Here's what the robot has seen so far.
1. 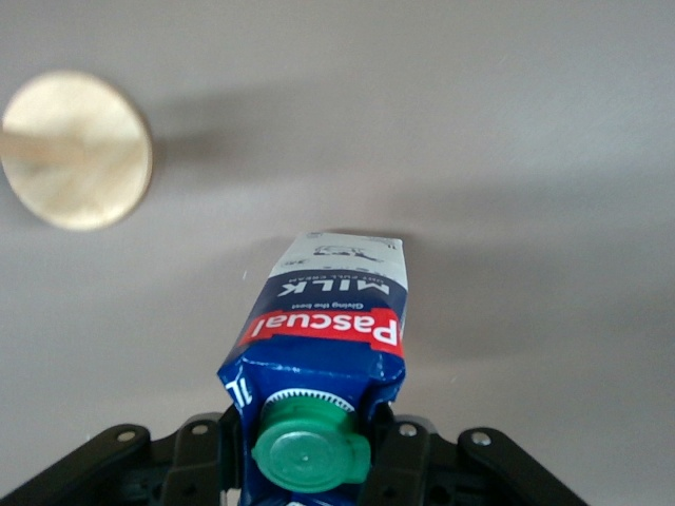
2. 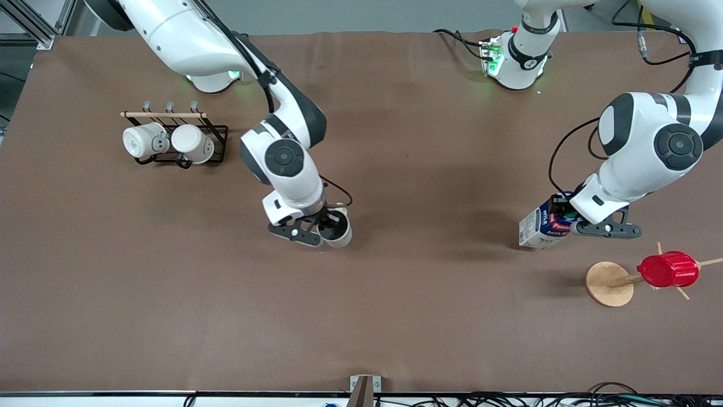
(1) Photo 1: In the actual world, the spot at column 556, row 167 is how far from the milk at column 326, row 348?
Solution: 11.6 inches
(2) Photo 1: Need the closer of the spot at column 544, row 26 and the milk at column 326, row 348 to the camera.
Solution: The milk at column 326, row 348
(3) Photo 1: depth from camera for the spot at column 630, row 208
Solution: 13.4 inches
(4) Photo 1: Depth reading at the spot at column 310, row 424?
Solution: 4.6 inches
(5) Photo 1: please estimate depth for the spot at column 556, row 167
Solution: 13.3 inches
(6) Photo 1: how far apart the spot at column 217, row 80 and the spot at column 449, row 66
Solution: 7.4 inches
